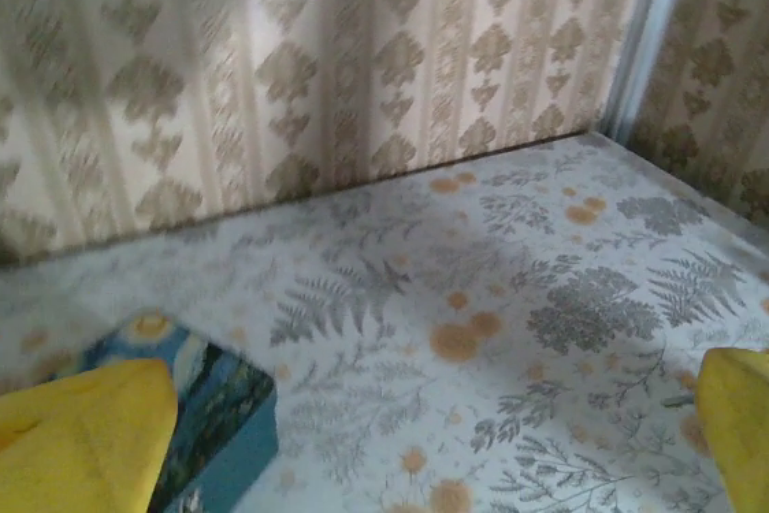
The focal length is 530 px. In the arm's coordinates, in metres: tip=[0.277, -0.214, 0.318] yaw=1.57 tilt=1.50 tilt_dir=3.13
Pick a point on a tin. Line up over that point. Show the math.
Tin: at (214, 417)
Going straight down, the gripper lands: below the picture
Offset right in the picture ≈ -0.107 m
Offset up in the picture ≈ 0.146 m
Picture right, in the arm's axes = (cos(yaw), sin(yaw)) = (cos(1.57), sin(1.57)) = (0.001, 1.000)
Picture up, in the arm's axes = (-sin(yaw), cos(yaw)) = (-1.000, 0.001)
Move = offset right × picture right + offset up × picture up = -0.107 × (0.001, 1.000) + 0.146 × (-1.000, 0.001) = (-0.146, -0.107) m
New position = tip + move = (0.277, -0.214) + (-0.146, -0.107) = (0.131, -0.321) m
Length of the move = √((-0.146)² + (-0.107)²) = 0.181 m
Lined up before the move (within 0.02 m)? 0.181 ≥ 0.02, so no
